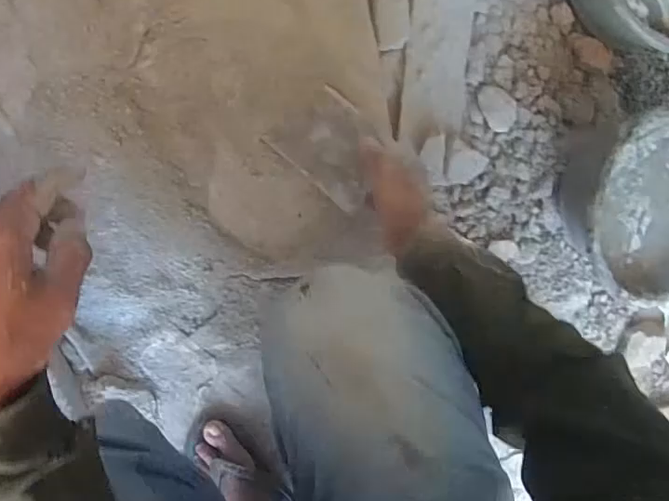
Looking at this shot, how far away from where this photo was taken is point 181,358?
707 mm

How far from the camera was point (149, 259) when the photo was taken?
677 mm

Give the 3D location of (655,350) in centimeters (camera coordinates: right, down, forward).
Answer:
(52.8, 15.7, 80.9)

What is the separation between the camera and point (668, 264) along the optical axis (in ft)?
2.21

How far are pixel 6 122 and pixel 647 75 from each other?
93.6cm

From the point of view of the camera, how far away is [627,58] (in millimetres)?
773

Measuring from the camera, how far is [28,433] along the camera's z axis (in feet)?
0.74

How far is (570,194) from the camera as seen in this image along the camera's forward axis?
2.481 ft

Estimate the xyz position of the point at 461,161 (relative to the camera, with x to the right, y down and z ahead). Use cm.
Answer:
(17.0, -11.4, 73.7)

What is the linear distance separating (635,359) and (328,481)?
24.64 inches

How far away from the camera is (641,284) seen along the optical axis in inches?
26.40

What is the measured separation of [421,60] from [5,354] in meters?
0.62

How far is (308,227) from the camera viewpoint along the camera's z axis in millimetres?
692

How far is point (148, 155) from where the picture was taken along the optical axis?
0.62 m

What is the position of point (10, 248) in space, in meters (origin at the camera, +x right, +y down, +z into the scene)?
(-0.145, 0.000, 0.229)
